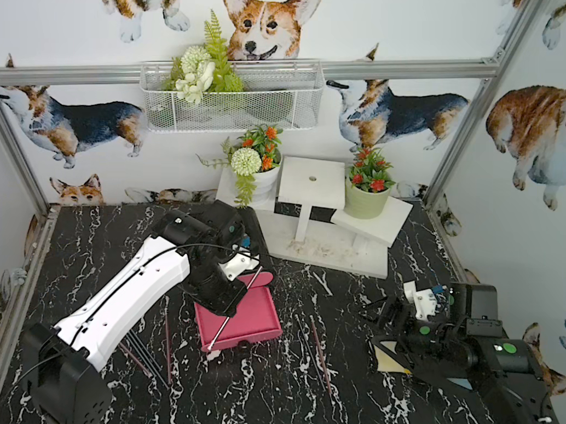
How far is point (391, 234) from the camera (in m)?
0.957
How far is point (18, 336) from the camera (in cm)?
97.1
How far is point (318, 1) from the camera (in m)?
0.859
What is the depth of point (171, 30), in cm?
89.2
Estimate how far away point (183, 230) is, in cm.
56.0
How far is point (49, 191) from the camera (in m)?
1.228
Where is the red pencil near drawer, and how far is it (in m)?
(167, 329), 0.975 m
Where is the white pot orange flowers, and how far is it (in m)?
(254, 161), 0.876 m
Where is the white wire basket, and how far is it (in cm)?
(281, 88), 95.5 cm
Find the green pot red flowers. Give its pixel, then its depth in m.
(369, 182), 0.908 m
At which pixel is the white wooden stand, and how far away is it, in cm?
(322, 232), 114.1 cm
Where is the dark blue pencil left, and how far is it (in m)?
(154, 366), 0.914 m
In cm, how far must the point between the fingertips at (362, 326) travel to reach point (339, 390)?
19.5
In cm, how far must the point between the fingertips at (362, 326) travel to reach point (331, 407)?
21.2
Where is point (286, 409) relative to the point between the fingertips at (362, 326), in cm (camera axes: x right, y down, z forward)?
-13.0, 19.3, 8.6
